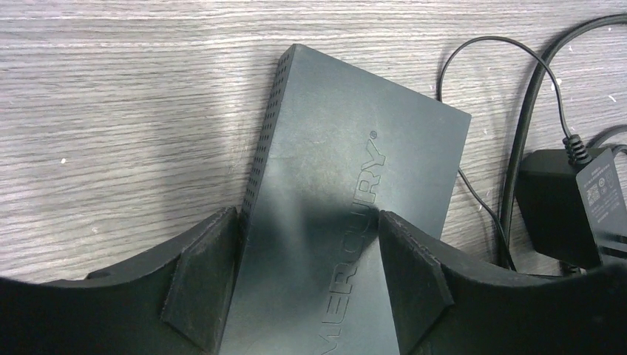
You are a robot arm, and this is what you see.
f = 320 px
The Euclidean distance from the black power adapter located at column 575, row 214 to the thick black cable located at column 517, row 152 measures 1.9 inches.
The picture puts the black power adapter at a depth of 7.2 inches.
